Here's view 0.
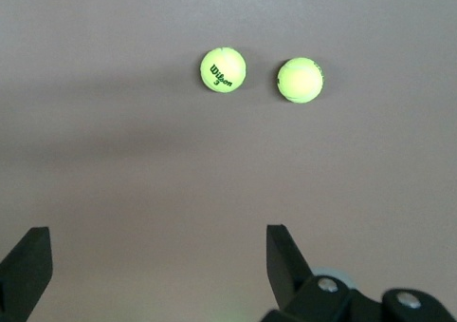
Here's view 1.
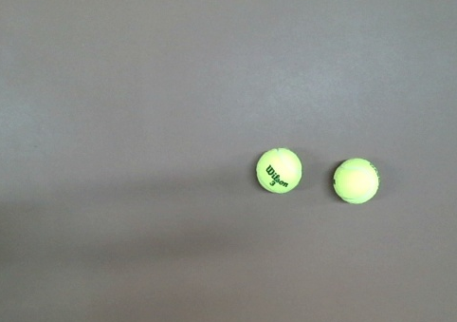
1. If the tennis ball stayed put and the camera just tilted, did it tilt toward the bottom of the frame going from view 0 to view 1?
no
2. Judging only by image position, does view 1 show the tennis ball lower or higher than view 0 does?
lower
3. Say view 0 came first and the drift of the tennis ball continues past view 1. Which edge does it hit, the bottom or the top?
the bottom
